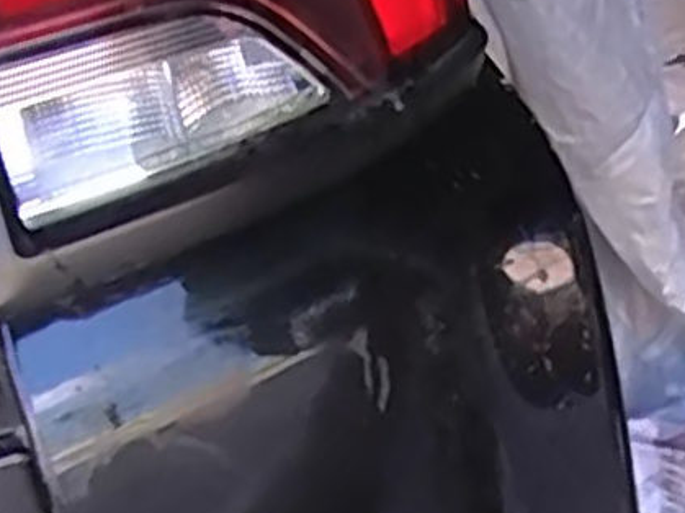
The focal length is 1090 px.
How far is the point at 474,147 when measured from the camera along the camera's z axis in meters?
0.36

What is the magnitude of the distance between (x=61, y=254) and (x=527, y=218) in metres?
0.15

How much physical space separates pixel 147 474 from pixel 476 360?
11.3cm

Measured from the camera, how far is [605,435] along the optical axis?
386 mm

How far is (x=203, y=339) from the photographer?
0.31 meters

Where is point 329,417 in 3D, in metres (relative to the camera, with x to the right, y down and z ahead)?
(-0.005, 0.058, 0.394)

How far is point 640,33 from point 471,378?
81.9 centimetres

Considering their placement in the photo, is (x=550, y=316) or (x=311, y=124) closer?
(x=311, y=124)

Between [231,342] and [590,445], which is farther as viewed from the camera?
[590,445]

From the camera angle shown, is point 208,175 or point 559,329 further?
point 559,329

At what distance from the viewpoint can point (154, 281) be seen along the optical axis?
0.30 metres

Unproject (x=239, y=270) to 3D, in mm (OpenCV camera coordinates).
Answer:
(-29, 4, 310)

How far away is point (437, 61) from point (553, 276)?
82mm

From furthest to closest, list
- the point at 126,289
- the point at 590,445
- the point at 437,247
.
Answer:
the point at 590,445 → the point at 437,247 → the point at 126,289

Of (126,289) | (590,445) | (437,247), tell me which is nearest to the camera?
(126,289)

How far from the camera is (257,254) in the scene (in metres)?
0.31

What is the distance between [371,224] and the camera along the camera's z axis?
13.05 inches

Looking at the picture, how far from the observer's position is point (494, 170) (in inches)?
14.22

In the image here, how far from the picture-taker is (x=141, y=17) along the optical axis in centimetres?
29.3

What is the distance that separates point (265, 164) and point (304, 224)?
2.4 centimetres

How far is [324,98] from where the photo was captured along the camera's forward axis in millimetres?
326

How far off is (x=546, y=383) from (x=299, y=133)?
4.98 inches

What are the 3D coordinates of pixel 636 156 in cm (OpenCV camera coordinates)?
(29.5, -10.2, 108.7)
